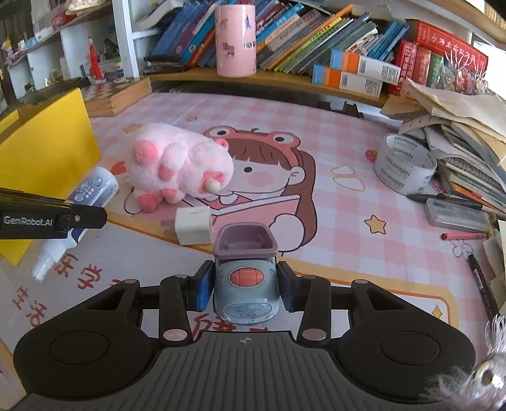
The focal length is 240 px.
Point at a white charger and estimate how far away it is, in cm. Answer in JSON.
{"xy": [194, 227], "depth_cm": 18.2}
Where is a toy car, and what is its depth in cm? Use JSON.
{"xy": [245, 278], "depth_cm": 10.8}
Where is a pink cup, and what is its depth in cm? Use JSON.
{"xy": [236, 41], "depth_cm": 37.2}
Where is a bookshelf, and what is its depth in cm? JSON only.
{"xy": [316, 35], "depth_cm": 37.5}
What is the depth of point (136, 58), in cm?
47.1
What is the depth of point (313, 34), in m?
0.38
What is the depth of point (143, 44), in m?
0.47
